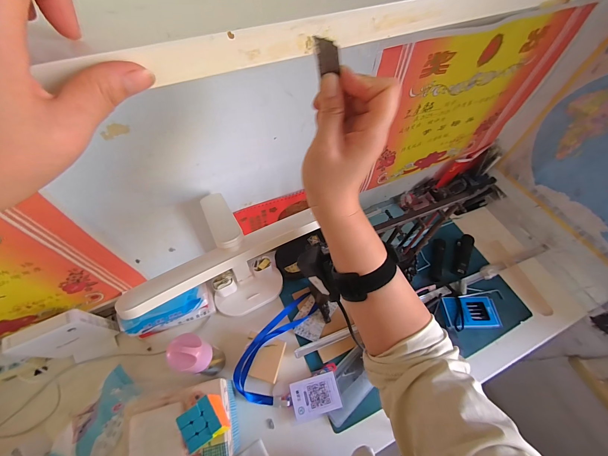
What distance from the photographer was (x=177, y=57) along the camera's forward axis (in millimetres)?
164

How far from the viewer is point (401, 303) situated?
0.289 m

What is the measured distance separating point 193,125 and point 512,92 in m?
0.708

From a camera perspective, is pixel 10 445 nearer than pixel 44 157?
No

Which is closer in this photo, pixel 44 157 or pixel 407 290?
pixel 44 157

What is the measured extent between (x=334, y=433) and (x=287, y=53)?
64.9 cm

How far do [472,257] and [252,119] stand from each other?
26.10 inches

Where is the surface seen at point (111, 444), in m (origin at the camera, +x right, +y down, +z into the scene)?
(-0.363, 0.408, 0.513)

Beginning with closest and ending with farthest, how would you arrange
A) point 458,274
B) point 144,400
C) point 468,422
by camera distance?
point 468,422 → point 144,400 → point 458,274

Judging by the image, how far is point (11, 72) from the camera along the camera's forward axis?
117mm

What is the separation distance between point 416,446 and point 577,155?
744mm

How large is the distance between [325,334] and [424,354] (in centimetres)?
37.7

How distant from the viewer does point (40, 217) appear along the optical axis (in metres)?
0.367

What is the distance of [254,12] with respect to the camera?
178 mm

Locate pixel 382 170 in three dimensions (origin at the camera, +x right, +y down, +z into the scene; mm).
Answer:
(189, -140, 658)

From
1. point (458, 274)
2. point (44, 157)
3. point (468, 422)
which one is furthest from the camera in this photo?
point (458, 274)

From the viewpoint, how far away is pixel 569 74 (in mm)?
594

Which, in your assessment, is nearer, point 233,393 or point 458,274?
point 233,393

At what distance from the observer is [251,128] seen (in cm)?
41.4

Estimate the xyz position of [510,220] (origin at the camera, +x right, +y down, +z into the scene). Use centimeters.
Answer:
(62.7, -2.2, 82.5)

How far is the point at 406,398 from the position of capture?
0.271m

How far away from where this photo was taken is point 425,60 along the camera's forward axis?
45.8 cm

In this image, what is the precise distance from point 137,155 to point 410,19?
13.63 inches
